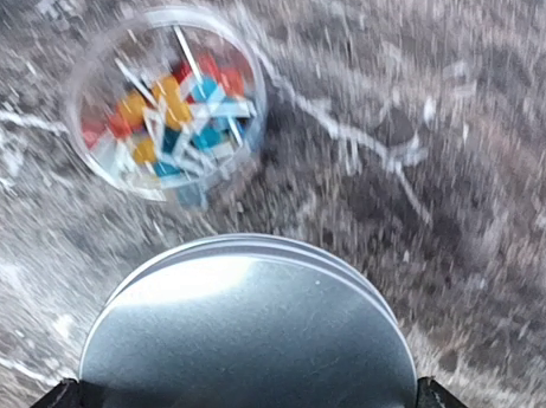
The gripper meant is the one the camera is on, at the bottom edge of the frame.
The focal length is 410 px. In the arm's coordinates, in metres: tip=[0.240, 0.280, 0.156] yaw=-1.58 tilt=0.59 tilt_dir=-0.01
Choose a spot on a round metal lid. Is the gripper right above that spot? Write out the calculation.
Round metal lid: at (244, 362)
Going straight down, the gripper lands at: (246, 406)
Offset right in the picture ≈ 0.000 m
Offset up in the picture ≈ 0.015 m
Picture right, in the arm's axes = (cos(yaw), sin(yaw)) = (cos(-1.58), sin(-1.58)) = (-0.009, -1.000)
Picture up, in the arm's axes = (-sin(yaw), cos(yaw)) = (1.000, -0.009)
Move = offset right × picture right + offset up × picture up = 0.000 × (-0.009, -1.000) + 0.015 × (1.000, -0.009) = (0.015, 0.000) m
Target = tip + move = (0.240, 0.280) + (0.015, 0.000) = (0.255, 0.280) m
Distance to move = √(0.015² + 0.000²) = 0.015 m
Lined up (within 0.02 m)? 0.015 < 0.02, so yes
